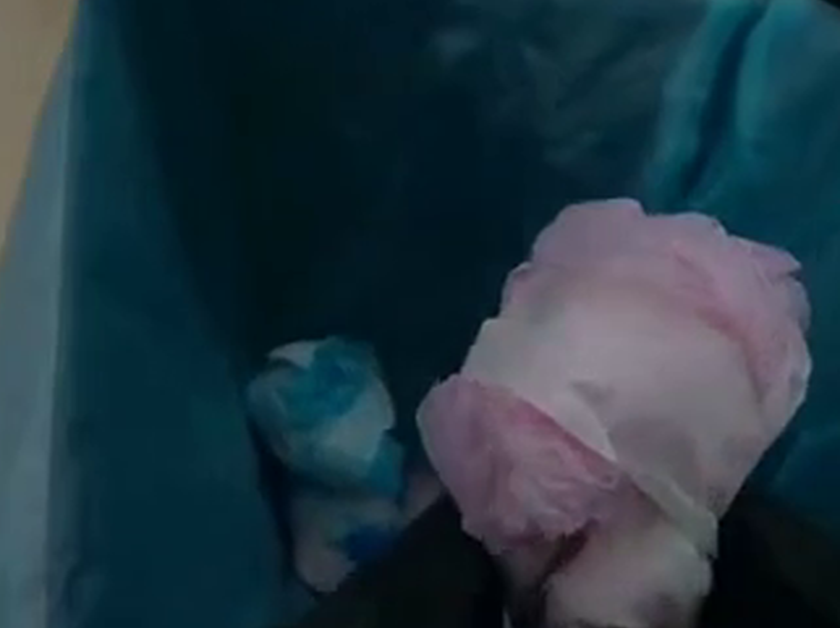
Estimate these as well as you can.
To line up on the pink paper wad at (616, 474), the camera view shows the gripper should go up.
